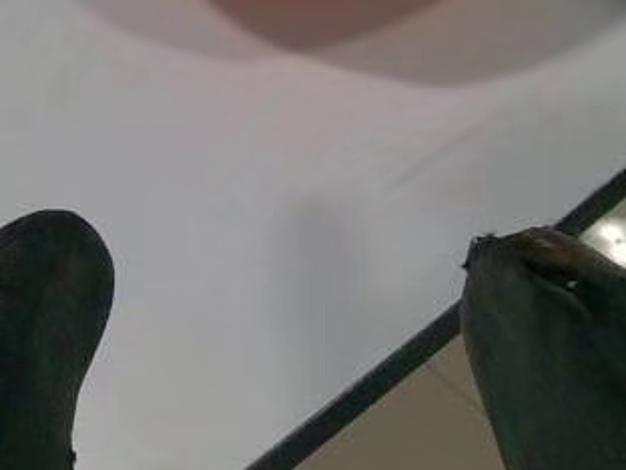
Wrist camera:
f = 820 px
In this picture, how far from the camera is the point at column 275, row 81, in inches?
The depth is 11.2 in.
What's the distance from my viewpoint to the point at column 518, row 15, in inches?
About 11.8 in.
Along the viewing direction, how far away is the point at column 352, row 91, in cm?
Approximately 27.8 cm.
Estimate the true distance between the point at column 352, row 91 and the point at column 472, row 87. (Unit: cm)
It's about 3.9 cm.
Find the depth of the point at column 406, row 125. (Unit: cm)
Somewhere near 26.6 cm.
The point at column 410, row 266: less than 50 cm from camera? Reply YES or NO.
YES
